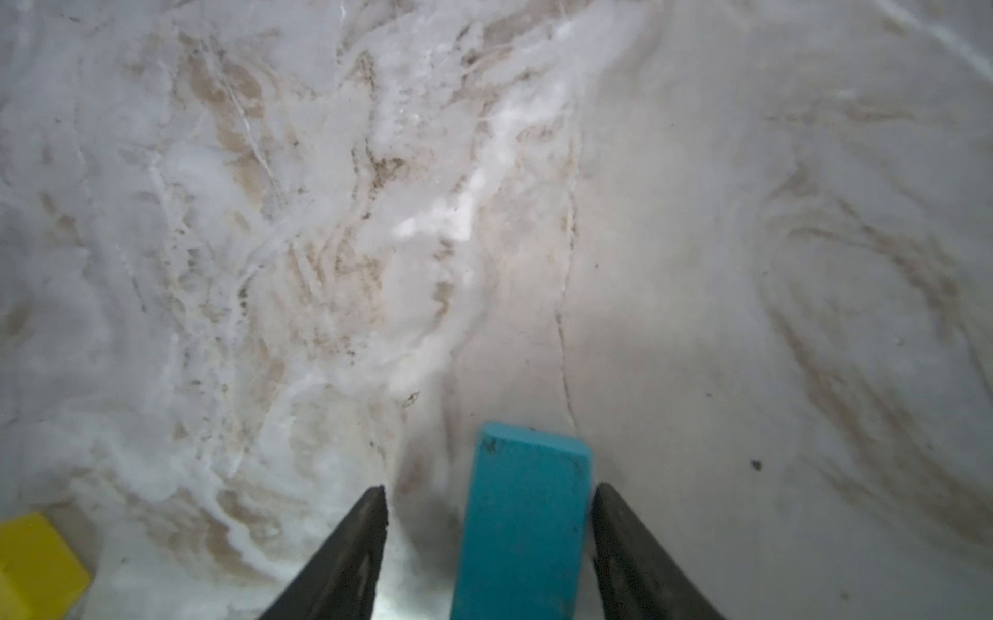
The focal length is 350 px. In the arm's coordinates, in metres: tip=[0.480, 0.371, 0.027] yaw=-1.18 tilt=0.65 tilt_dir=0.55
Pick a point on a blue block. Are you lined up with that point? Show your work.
Blue block: at (529, 492)
Where the gripper would land, going straight down: (491, 505)
Gap right in the image ≈ 0.010 m
Gap up in the image ≈ 0.007 m
Image right, in the arm's axes = (cos(yaw), sin(yaw)) = (cos(-1.18), sin(-1.18)) = (0.381, -0.925)
Image up, in the arm's axes = (-sin(yaw), cos(yaw)) = (0.925, 0.381)
Move = gap right * image right + gap up * image up = 0.010 * (0.381, -0.925) + 0.007 * (0.925, 0.381) = (0.010, -0.007) m
Target = tip + move = (0.480, 0.371) + (0.010, -0.007) = (0.490, 0.364) m
Distance to move = sqrt(0.010^2 + (-0.007)^2) = 0.012 m
Lined up (within 0.02 m)? 0.012 < 0.02, so yes
